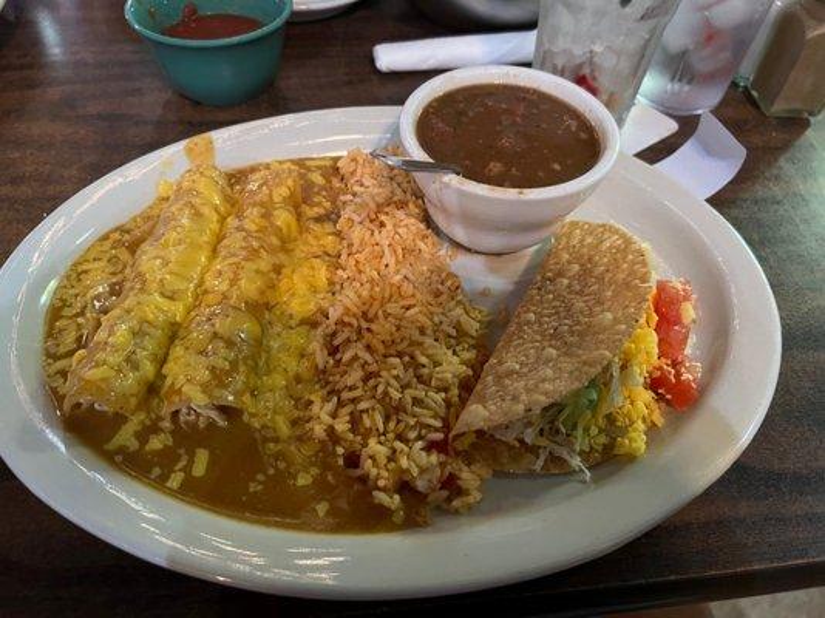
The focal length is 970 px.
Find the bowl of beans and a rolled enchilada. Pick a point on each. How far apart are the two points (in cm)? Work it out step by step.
Bowl of beans: at (507, 152), depth ≈ 44.3 cm
Rolled enchilada: at (235, 303), depth ≈ 42.2 cm
Offset in the image plane ≈ 13.9 cm
Depth offset = 44.3 − 42.2 = 2.1 cm
Distance = √(offset in the image plane² + depth offset²) = √(13.9² + 2.1²) = 14.1 cm
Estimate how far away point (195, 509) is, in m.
0.370
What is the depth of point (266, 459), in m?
0.391
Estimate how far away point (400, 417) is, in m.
0.398
